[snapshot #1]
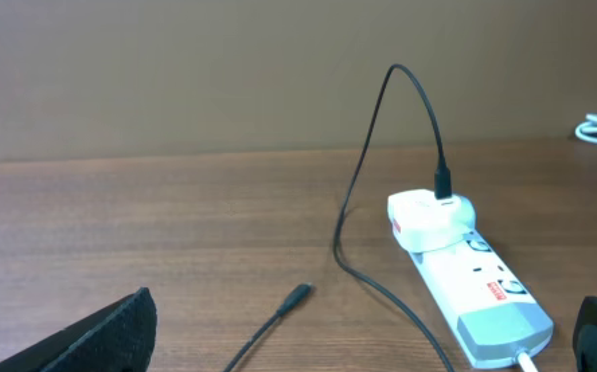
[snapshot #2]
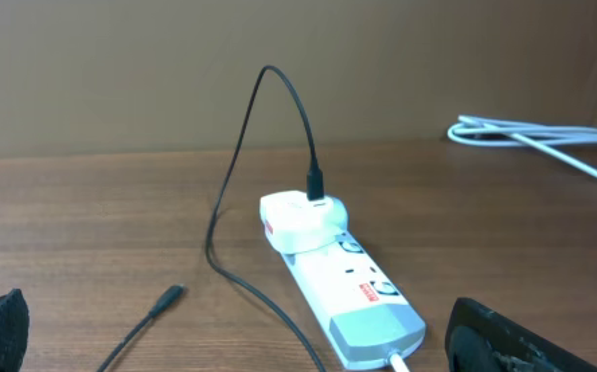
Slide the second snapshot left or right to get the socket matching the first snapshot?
right
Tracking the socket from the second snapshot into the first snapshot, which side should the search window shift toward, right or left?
right
